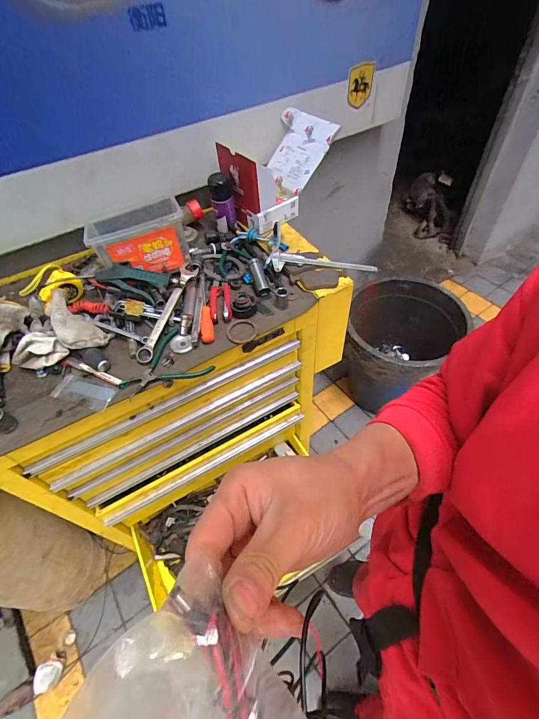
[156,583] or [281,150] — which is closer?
[281,150]

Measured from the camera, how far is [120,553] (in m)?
1.41

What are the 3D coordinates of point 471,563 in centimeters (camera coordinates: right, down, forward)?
(16.9, 17.1, 29.3)

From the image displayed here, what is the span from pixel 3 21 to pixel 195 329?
26.48 inches

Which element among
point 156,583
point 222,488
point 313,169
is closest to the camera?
point 222,488

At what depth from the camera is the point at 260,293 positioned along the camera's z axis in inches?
29.86

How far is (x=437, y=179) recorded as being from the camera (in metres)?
2.27

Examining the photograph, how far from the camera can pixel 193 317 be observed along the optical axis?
2.307ft

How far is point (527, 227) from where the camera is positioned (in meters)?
2.11

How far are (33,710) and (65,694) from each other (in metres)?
0.18

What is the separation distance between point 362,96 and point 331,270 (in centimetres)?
52.6

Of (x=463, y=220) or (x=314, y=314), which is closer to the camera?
(x=314, y=314)

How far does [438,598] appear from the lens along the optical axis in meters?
0.32

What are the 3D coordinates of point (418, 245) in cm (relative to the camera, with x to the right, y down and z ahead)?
(99.2, -76.1, 232.2)

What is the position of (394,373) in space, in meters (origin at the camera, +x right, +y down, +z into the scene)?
(0.478, 0.054, 1.340)

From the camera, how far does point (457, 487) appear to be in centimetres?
31.3

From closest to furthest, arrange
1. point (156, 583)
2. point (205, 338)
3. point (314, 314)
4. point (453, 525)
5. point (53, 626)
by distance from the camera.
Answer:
point (453, 525)
point (205, 338)
point (314, 314)
point (156, 583)
point (53, 626)

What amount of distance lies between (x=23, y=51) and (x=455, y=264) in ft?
7.24

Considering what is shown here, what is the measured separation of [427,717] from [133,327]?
70.3 cm

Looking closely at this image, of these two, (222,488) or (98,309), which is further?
(98,309)

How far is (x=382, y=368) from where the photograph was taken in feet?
4.44

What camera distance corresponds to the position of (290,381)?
3.075ft

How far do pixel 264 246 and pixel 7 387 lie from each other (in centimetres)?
61.7
